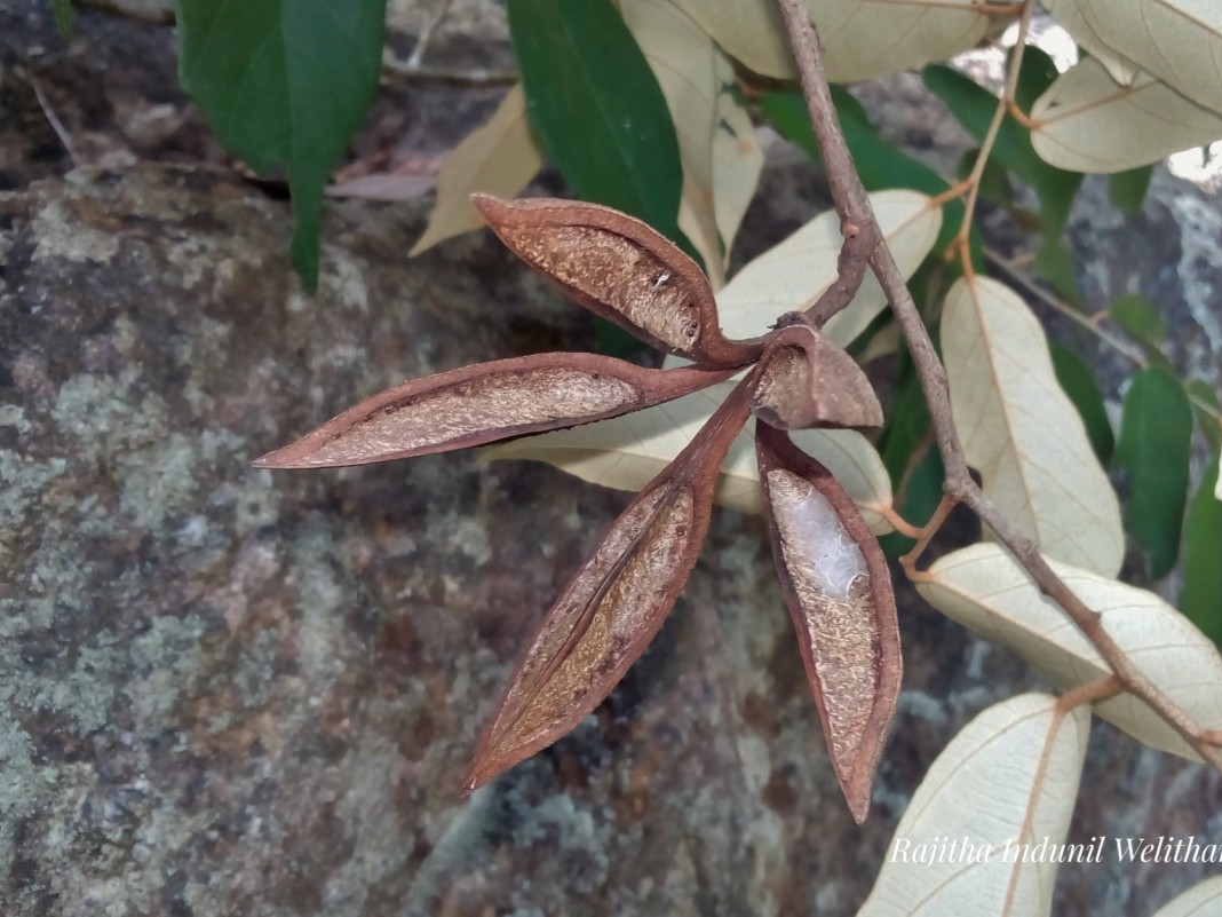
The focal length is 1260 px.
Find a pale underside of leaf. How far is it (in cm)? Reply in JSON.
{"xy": [675, 428], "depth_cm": 22.8}
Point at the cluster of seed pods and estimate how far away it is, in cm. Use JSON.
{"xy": [666, 503], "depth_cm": 18.6}
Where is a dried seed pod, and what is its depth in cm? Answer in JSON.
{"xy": [487, 406], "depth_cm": 17.8}
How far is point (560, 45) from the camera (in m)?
0.257
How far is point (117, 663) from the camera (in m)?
0.240
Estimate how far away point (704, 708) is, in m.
0.313
